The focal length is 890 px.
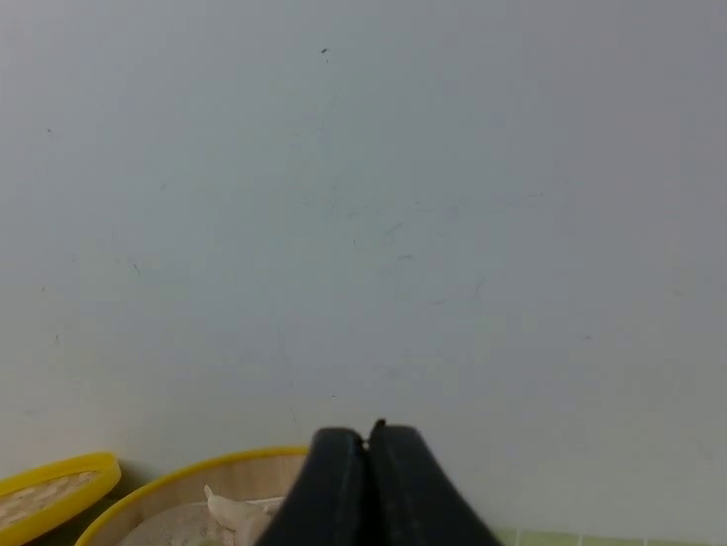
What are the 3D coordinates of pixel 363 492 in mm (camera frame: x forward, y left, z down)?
(96, 0, 23)

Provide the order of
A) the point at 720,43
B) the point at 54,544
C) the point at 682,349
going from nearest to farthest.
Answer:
1. the point at 720,43
2. the point at 682,349
3. the point at 54,544

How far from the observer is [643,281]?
641 millimetres

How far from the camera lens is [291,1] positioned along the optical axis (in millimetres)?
656

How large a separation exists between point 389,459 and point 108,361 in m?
0.76

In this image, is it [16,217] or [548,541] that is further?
[16,217]

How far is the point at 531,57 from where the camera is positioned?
0.62 metres

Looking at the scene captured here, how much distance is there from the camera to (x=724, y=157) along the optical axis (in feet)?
1.97

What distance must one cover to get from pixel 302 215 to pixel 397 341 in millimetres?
126

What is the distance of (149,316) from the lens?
0.79 meters

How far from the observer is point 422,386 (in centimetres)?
72.2

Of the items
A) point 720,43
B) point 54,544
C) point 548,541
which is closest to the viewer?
point 720,43

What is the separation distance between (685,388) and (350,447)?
599mm

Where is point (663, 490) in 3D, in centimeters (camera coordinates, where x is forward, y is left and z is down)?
(68.4, -22.5, 16.3)

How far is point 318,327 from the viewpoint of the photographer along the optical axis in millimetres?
736

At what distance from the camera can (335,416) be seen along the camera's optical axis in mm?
758

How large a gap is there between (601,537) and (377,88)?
388 millimetres

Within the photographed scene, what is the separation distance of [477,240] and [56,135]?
370 millimetres

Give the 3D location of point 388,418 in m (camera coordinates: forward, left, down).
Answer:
(0.742, -0.020, 0.120)

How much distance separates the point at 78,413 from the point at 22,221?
0.625 ft

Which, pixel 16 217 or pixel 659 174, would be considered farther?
pixel 16 217

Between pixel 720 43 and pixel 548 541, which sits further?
pixel 548 541

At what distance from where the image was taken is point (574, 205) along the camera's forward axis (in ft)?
2.10
